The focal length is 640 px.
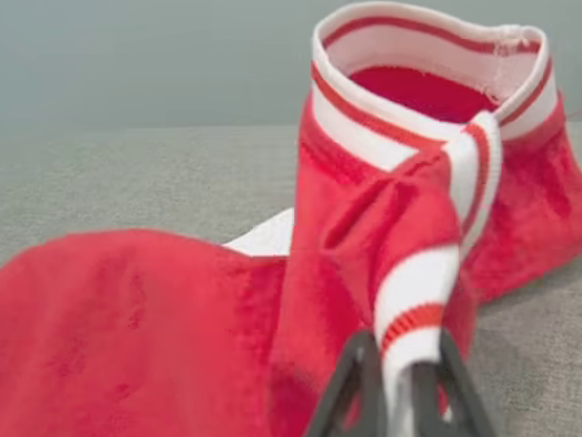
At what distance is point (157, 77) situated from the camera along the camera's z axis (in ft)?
2.42

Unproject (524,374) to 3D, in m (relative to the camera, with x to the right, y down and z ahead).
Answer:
(0.069, 0.046, 0.180)

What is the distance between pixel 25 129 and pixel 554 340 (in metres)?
0.84

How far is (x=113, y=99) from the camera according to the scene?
0.79 metres

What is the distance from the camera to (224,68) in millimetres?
693

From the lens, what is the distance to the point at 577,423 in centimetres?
16.2

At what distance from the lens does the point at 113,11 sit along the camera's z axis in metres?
0.70

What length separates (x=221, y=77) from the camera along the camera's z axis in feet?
2.30

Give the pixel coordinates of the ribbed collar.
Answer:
(430, 52)

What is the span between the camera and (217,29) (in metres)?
0.66

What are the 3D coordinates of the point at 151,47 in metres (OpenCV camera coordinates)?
(-0.142, -0.174, 0.710)

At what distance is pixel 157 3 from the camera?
667 mm
